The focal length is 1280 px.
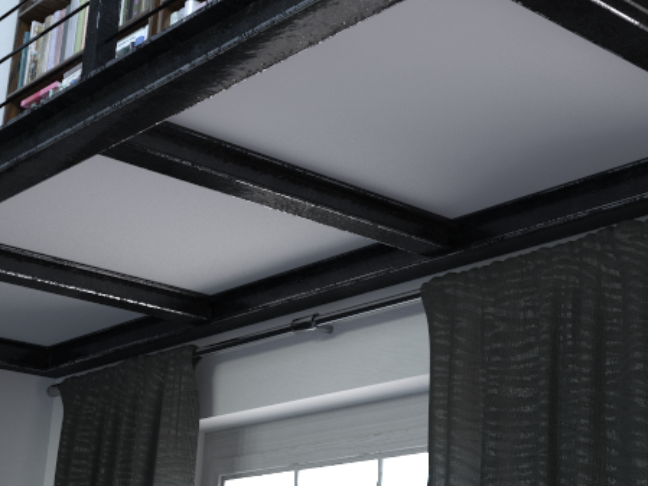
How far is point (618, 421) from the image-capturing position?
86.8 inches

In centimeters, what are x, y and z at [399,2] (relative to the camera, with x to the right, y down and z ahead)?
(10, -31, 166)

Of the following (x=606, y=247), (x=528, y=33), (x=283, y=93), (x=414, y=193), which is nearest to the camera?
(x=528, y=33)

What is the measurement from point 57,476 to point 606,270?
1958mm

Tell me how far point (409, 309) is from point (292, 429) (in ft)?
2.01

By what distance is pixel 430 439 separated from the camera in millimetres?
2559

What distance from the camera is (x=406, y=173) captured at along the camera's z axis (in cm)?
245

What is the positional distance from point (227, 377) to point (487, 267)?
1.03 metres

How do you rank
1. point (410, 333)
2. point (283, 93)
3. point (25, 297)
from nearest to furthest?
point (283, 93) → point (410, 333) → point (25, 297)

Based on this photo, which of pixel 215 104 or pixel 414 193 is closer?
pixel 215 104

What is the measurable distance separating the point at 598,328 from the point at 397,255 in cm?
67

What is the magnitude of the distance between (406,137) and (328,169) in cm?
22

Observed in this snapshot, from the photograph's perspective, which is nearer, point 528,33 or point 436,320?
point 528,33

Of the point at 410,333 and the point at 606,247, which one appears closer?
the point at 606,247

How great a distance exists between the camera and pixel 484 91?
81.7 inches

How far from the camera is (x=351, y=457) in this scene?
308cm

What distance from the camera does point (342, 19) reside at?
67.3 inches

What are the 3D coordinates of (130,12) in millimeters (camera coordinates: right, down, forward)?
(-542, -652, 3685)

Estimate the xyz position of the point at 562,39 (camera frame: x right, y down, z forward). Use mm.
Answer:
(355, -304, 1885)

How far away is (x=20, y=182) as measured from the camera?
2385mm

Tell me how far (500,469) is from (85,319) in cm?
164

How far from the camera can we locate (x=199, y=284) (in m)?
3.26

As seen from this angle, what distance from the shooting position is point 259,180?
2.41 m
